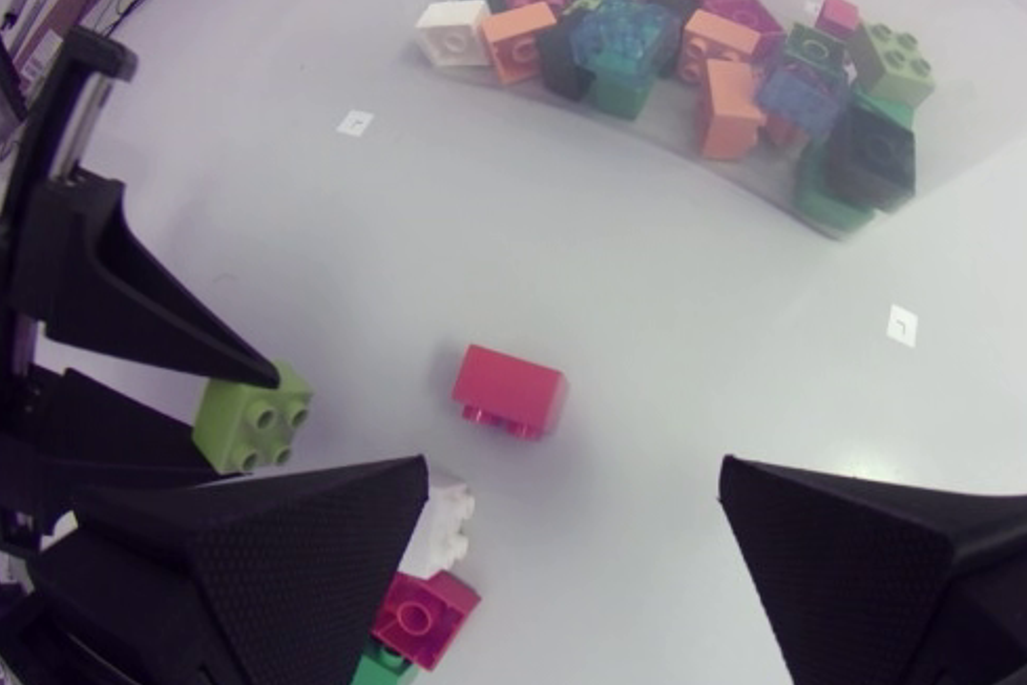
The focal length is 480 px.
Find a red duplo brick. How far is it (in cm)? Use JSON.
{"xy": [509, 387], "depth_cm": 14.6}
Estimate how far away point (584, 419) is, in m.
0.17
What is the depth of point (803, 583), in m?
0.07
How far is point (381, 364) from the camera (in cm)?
18.3
